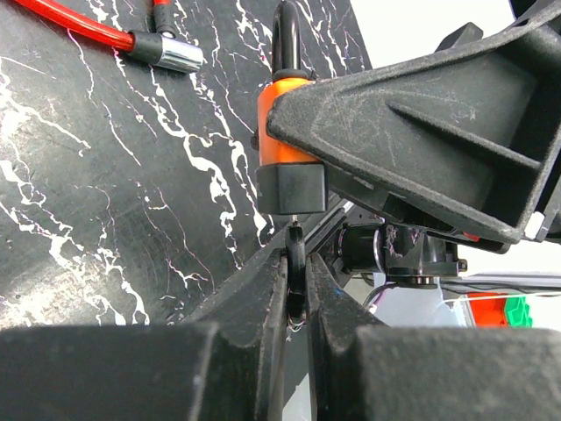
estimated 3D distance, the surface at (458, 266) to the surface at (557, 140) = 30.4 cm
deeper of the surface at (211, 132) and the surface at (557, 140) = the surface at (211, 132)
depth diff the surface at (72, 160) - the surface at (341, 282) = -20.6 cm
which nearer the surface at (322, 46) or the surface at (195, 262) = the surface at (195, 262)
